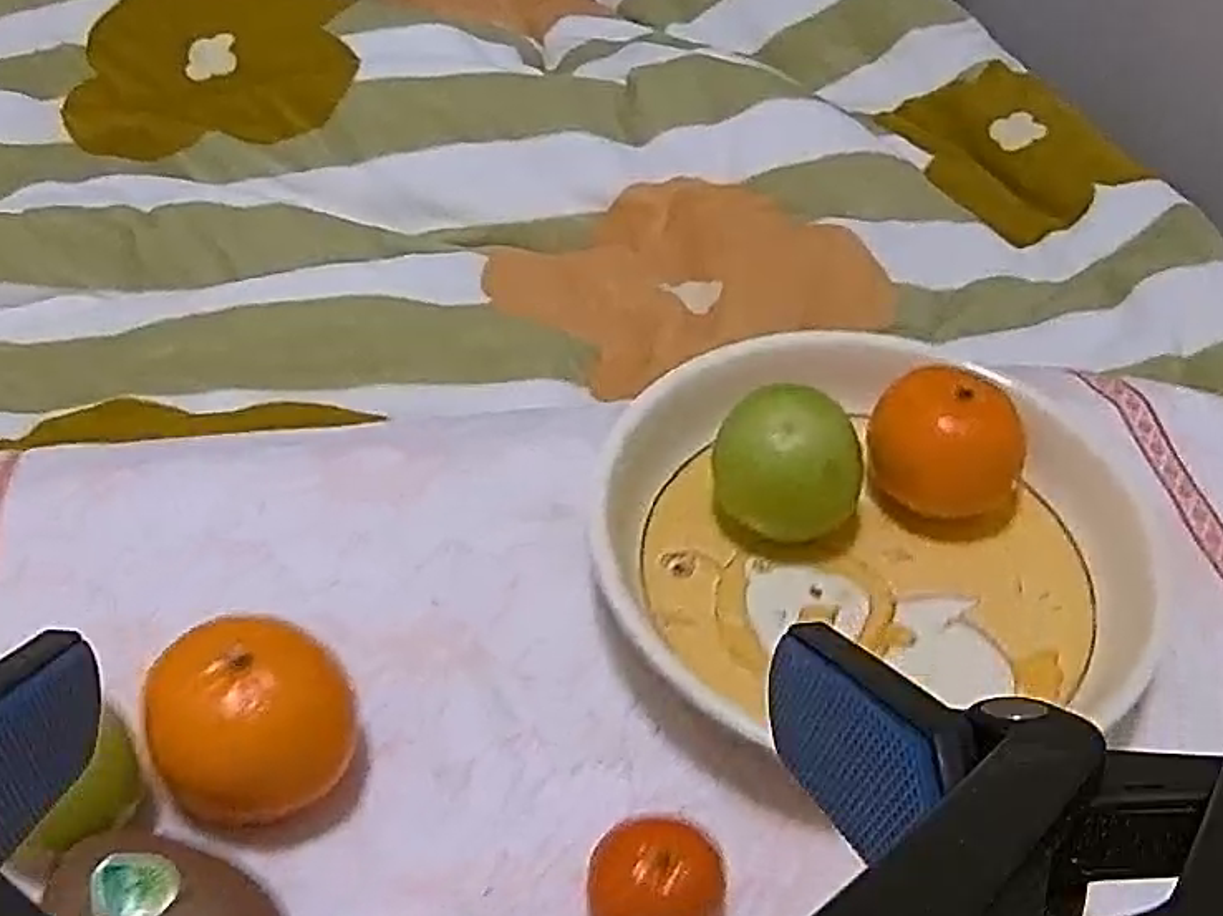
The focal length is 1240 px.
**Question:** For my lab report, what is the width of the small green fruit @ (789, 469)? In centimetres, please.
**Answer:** around 5.0 centimetres

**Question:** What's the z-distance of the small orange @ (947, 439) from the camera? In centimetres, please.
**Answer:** around 39.5 centimetres

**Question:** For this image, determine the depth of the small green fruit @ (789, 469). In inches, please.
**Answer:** around 15.3 inches

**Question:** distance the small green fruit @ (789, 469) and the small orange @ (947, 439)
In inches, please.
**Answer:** around 2.4 inches

